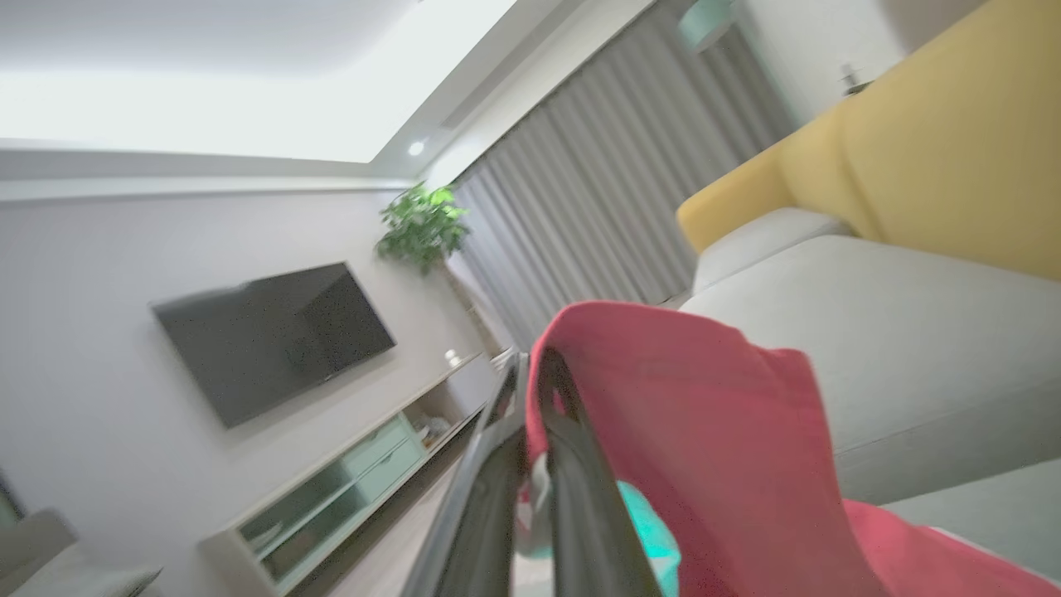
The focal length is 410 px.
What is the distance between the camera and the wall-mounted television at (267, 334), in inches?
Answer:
88 inches
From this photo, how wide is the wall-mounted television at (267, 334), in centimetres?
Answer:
69 centimetres
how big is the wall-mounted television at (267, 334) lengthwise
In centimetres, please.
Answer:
115 centimetres
